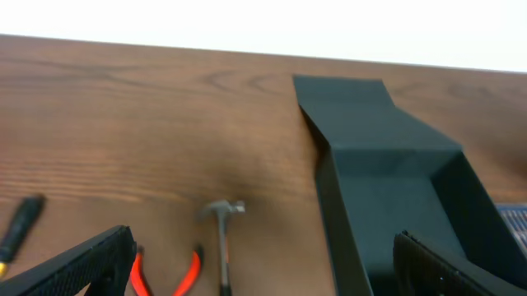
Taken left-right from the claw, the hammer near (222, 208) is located 56 mm to the left.
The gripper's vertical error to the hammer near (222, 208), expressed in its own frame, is 155 mm down.
